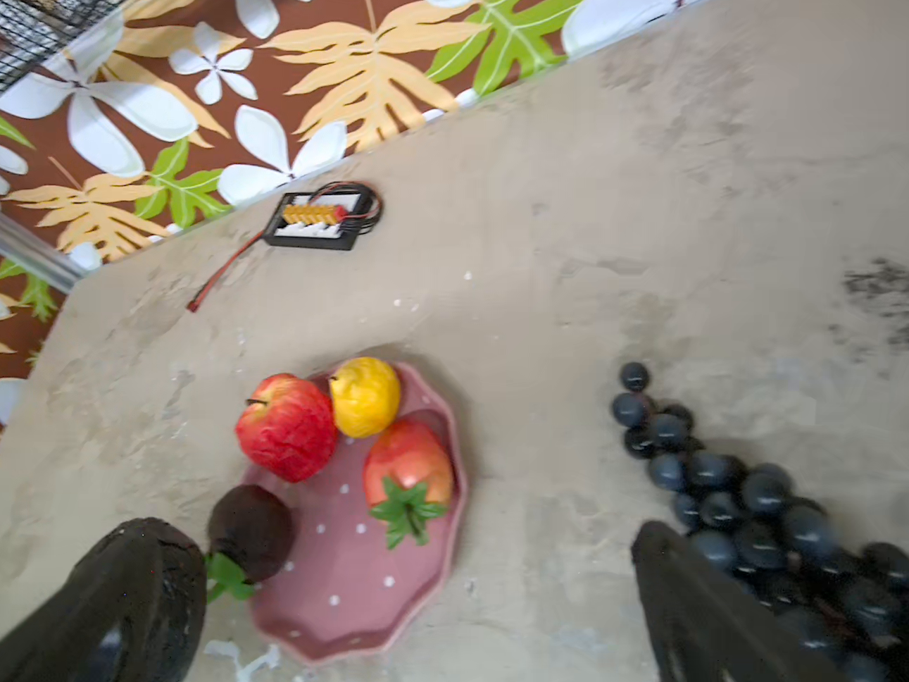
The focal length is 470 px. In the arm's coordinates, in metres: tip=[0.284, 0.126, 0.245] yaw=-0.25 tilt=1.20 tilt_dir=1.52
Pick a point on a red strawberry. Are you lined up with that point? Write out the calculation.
Red strawberry: pixel (408, 467)
Where the gripper would land, going straight down: (597, 647)
Gap right in the image ≈ -0.079 m
Gap up in the image ≈ 0.083 m
Image right, in the arm's axes = (cos(yaw), sin(yaw)) = (cos(-0.25), sin(-0.25)) = (0.969, -0.247)
Image up, in the arm's axes = (-sin(yaw), cos(yaw)) = (0.247, 0.969)
Move = gap right × image right + gap up × image up = -0.079 × (0.969, -0.247) + 0.083 × (0.247, 0.969) = (-0.056, 0.100) m
Goal = tip + move = (0.284, 0.126) + (-0.056, 0.100) = (0.228, 0.226) m
Length of the move = √((-0.056)² + 0.100²) = 0.115 m
Lined up (within 0.02 m)? 0.115 ≥ 0.02, so no
